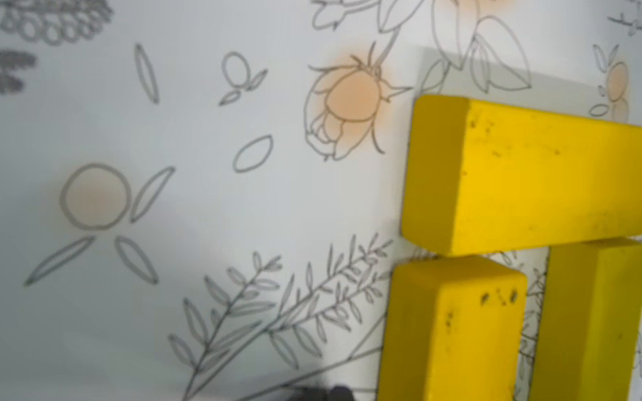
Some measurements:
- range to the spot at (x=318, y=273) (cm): 9.7
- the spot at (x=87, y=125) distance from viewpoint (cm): 6.8
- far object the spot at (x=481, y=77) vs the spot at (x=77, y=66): spot at (x=481, y=77)
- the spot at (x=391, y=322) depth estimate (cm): 10.5
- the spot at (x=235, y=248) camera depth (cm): 8.5
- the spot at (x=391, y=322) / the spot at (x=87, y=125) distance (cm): 7.0
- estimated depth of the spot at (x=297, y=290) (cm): 9.5
